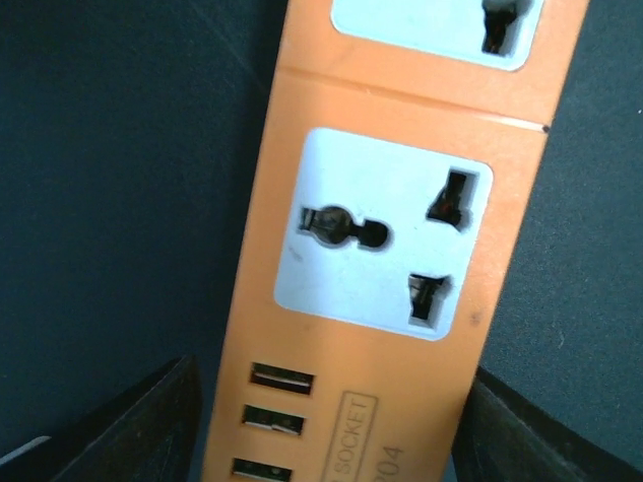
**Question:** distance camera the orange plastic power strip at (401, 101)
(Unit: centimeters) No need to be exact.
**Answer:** Looks like 7 centimeters.

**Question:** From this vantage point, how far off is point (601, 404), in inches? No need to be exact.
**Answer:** About 4 inches from the camera.

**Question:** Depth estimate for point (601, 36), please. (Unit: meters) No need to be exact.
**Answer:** 0.09 meters, roughly.

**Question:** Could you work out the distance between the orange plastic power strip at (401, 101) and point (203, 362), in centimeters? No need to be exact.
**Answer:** Just about 9 centimeters.

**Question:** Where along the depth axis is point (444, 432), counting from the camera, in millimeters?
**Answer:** Its depth is about 79 millimeters.

